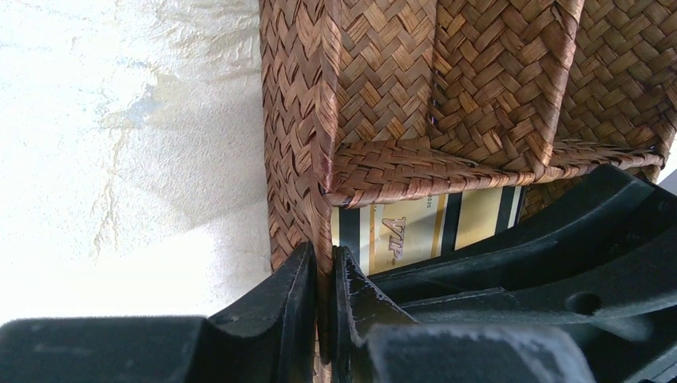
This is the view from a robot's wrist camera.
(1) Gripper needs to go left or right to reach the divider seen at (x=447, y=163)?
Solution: Right.
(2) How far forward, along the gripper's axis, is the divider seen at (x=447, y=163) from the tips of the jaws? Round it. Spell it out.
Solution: Four centimetres.
